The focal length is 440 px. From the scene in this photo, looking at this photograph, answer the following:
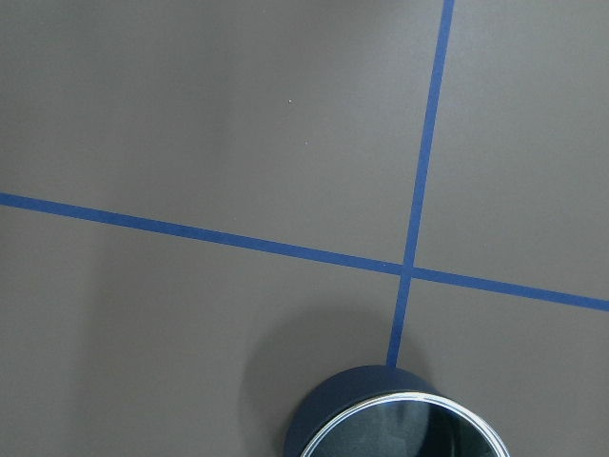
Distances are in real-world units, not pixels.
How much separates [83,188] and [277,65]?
20.0cm

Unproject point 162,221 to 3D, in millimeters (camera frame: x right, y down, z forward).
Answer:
(-124, -8, 385)

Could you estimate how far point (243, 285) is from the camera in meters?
0.391

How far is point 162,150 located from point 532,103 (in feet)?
1.135

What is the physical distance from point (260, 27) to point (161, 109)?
4.49 inches

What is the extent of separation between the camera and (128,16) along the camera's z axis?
15.04 inches

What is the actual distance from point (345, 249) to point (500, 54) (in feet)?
0.774

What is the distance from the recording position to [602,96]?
426 mm

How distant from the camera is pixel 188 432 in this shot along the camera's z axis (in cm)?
38.6

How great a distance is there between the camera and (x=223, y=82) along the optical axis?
39.0 centimetres

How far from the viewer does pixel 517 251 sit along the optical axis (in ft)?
1.370

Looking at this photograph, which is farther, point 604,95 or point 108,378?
point 604,95

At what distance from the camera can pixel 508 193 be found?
0.417 m

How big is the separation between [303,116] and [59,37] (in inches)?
8.61

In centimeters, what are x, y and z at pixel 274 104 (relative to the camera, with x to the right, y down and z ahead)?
(-2.7, -11.3, 39.4)

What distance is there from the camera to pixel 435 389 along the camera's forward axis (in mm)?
405

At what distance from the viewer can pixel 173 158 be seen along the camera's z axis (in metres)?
0.386

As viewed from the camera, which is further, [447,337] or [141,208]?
[447,337]

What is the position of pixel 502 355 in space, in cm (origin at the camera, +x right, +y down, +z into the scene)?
(18.7, 11.8, 41.6)

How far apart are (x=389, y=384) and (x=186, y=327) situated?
17.8cm

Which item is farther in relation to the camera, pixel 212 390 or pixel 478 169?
pixel 478 169
